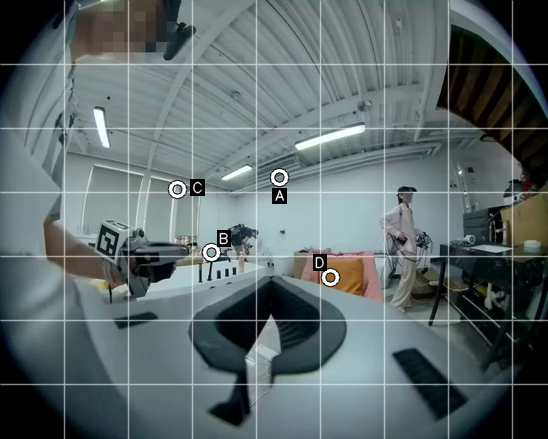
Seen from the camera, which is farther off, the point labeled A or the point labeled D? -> The point labeled A.
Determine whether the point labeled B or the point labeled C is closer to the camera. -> The point labeled C.
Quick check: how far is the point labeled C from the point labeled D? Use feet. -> 14.9 feet.
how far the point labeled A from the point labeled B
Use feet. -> 11.1 feet.
